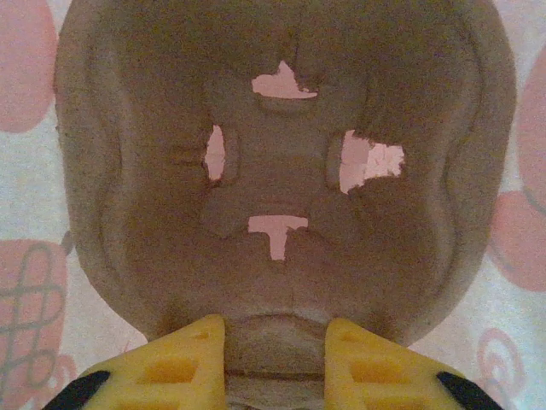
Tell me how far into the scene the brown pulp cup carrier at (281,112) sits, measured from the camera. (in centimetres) 11.0 centimetres.
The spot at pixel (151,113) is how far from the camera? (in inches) 3.6 inches.
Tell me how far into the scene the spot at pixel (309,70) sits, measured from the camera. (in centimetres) 10.4 centimetres.
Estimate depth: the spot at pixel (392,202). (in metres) 0.100 metres.
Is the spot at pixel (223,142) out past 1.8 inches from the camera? Yes.
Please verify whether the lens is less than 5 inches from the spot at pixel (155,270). Yes.
